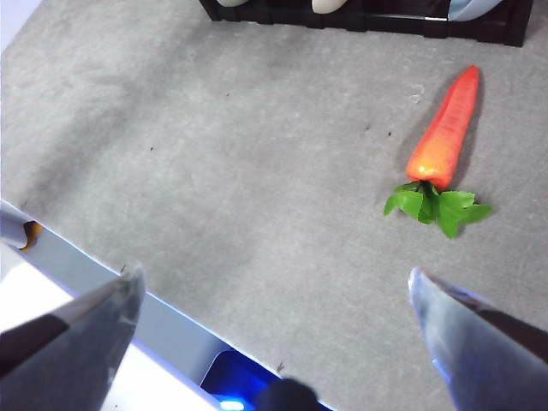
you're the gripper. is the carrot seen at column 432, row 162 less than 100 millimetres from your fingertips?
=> No.
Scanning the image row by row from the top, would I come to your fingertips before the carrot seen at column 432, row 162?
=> No.
